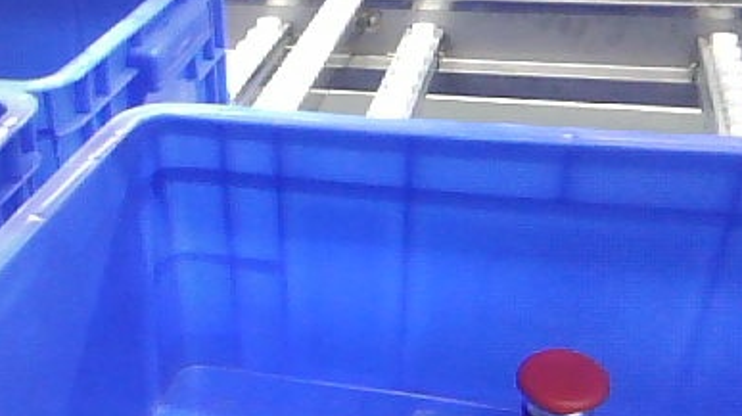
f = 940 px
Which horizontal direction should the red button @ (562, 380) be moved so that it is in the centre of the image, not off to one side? left
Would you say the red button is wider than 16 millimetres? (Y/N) Y
